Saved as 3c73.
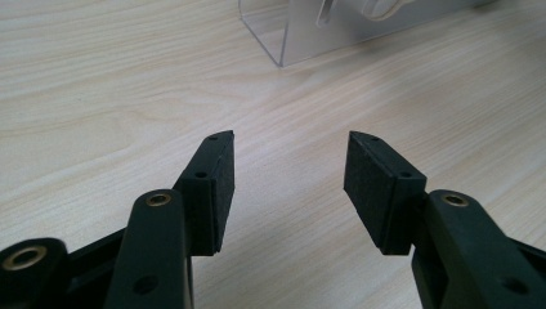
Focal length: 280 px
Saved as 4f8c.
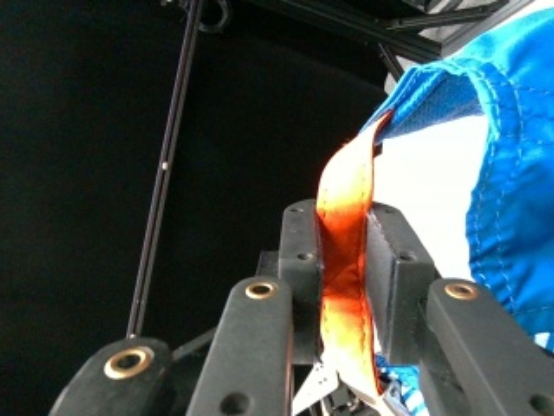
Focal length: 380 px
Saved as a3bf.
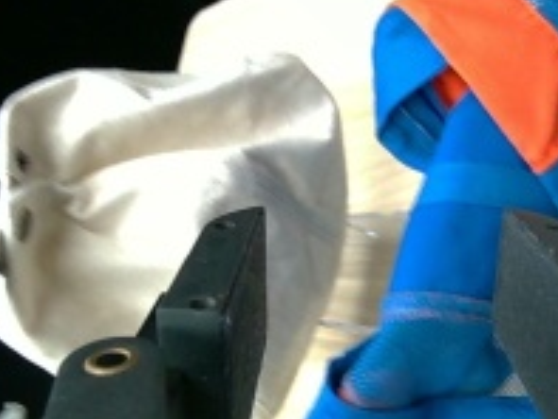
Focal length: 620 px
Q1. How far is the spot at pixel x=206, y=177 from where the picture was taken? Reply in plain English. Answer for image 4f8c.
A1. The spot at pixel x=206, y=177 lies at roughly 1356 millimeters from the camera.

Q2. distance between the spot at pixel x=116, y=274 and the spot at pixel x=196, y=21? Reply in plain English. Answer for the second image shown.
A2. Taking depth into account, the spot at pixel x=116, y=274 and the spot at pixel x=196, y=21 are 927 millimeters apart.

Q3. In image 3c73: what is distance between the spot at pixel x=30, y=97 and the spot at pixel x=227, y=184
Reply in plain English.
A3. The 3D distance between the spot at pixel x=30, y=97 and the spot at pixel x=227, y=184 comes to 148 millimeters.

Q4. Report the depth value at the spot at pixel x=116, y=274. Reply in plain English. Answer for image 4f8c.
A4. The camera depth at the spot at pixel x=116, y=274 is 1214 millimeters.

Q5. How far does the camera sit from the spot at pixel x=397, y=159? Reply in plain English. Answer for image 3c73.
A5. The spot at pixel x=397, y=159 lies at roughly 85 millimeters from the camera.

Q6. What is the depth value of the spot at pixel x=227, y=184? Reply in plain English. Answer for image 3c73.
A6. The photo places the spot at pixel x=227, y=184 at a depth of 96 millimeters.

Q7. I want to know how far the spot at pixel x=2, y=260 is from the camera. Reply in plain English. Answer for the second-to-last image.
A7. In camera coordinates, the spot at pixel x=2, y=260 has a depth of 1134 millimeters.

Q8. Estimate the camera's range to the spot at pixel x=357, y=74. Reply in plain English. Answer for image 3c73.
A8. In camera coordinates, the spot at pixel x=357, y=74 has a depth of 205 millimeters.

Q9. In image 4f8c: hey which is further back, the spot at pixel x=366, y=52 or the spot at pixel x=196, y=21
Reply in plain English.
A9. Out of the spot at pixel x=366, y=52 and the spot at pixel x=196, y=21, the one further from the camera is the spot at pixel x=366, y=52.

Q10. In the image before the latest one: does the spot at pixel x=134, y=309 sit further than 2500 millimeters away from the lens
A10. No

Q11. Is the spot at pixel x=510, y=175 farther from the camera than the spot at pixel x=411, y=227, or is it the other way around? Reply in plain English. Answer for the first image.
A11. Of the two, the spot at pixel x=510, y=175 and the spot at pixel x=411, y=227, the farther is the spot at pixel x=510, y=175.

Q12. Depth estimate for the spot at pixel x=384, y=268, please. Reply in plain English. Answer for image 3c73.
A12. From where the picture was taken, the spot at pixel x=384, y=268 is about 135 millimeters away.

